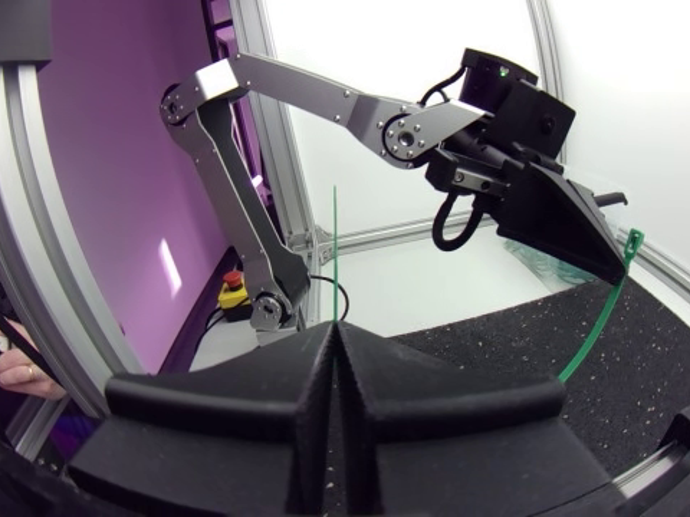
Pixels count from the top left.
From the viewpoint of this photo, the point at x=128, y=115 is 157.3 centimetres away.
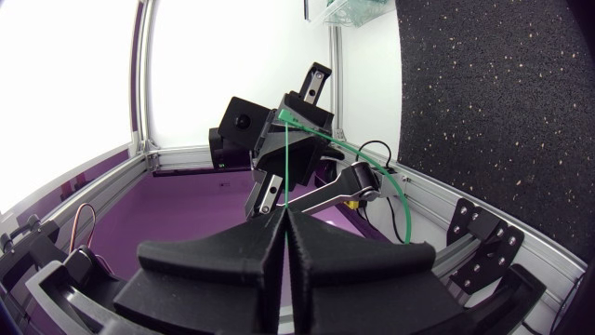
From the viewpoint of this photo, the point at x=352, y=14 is 48.6 centimetres away.
